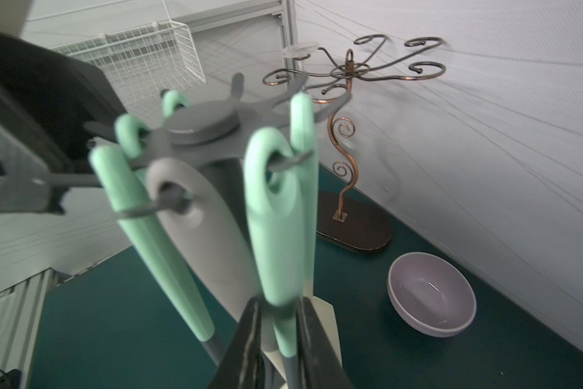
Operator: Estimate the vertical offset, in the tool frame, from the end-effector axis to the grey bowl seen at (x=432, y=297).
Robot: down by 26.1 centimeters
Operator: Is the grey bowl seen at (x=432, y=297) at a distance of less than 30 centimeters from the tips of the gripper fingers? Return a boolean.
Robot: false
